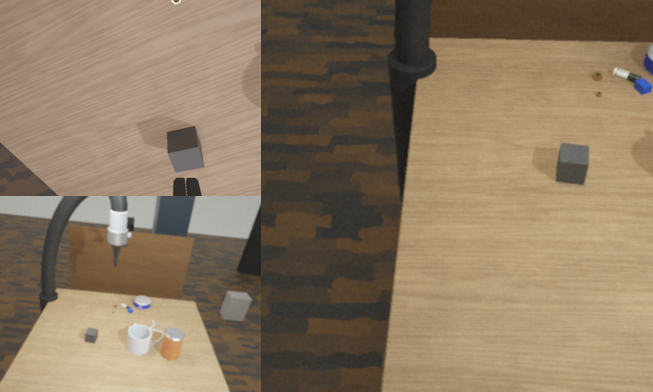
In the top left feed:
<question>please estimate depth for the nut at (x=176, y=1)
1. 333mm
2. 65mm
3. 193mm
4. 112mm</question>
<answer>1</answer>
<question>So how far away from us is the surface at (x=21, y=62) in this picture?
1. 256mm
2. 397mm</question>
<answer>2</answer>
<question>How far away does the surface at (x=216, y=173) sit from the point where this was shot?
1. 851mm
2. 170mm
3. 291mm
4. 497mm</question>
<answer>4</answer>
<question>How far does the surface at (x=257, y=183) lie from the point of view of this shot?
1. 978mm
2. 507mm</question>
<answer>2</answer>
